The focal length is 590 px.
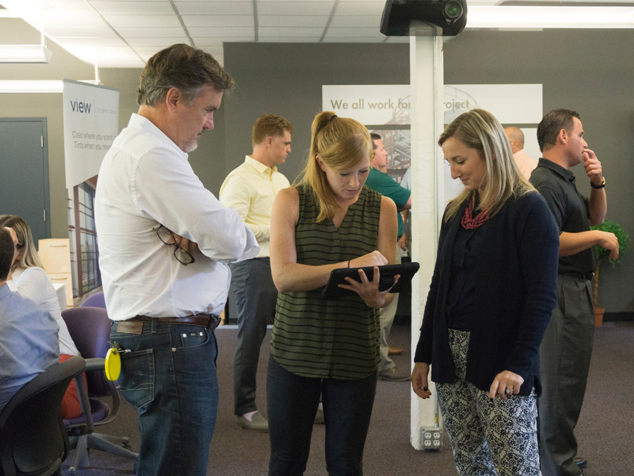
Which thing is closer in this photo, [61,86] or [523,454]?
[523,454]

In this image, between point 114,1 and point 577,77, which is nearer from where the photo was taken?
point 114,1

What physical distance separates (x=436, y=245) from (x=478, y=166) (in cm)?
131

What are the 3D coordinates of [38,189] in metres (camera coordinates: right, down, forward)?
(-3.54, -0.61, 7.61)

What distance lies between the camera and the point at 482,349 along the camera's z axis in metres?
1.64

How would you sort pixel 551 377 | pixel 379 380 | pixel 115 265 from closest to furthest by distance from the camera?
pixel 115 265
pixel 551 377
pixel 379 380

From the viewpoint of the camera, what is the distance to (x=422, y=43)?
297 cm

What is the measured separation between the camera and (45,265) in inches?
268

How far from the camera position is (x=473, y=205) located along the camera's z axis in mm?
1786

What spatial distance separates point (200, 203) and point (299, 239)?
1.19ft

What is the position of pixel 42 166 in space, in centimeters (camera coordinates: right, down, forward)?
(-349, -91, 761)

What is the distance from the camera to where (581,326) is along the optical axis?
246 centimetres

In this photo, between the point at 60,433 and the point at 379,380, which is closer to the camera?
the point at 60,433

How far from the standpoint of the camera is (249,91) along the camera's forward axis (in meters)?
6.54

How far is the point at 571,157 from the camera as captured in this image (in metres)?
2.58

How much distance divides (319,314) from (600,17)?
102 inches

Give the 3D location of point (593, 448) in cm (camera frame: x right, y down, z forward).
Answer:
(147, 112, 311)

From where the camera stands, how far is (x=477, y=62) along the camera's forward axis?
6.40m

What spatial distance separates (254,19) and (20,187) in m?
3.95

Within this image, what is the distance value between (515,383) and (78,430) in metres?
1.88

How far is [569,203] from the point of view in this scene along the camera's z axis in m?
2.47

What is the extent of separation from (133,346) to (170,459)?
0.31m

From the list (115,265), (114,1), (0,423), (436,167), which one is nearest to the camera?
(115,265)
